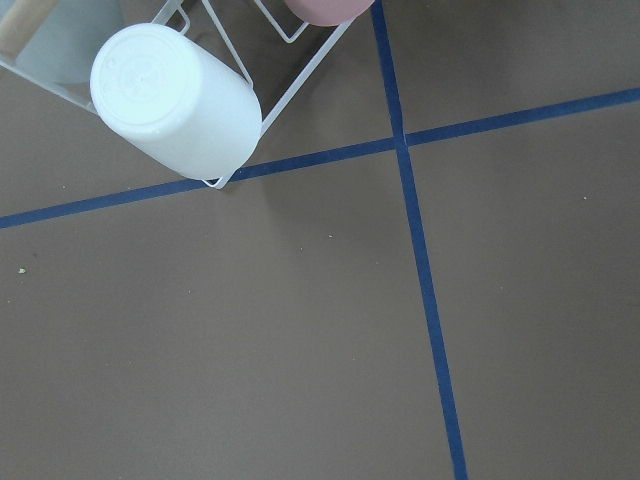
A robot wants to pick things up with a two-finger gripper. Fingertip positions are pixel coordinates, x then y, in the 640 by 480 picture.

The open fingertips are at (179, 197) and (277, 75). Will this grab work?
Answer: No

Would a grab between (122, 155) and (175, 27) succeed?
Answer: Yes

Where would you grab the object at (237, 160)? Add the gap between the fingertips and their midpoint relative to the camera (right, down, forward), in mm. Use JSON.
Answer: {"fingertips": [[138, 169], [222, 38]], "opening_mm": 82, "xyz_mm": [-75, -73, 247]}

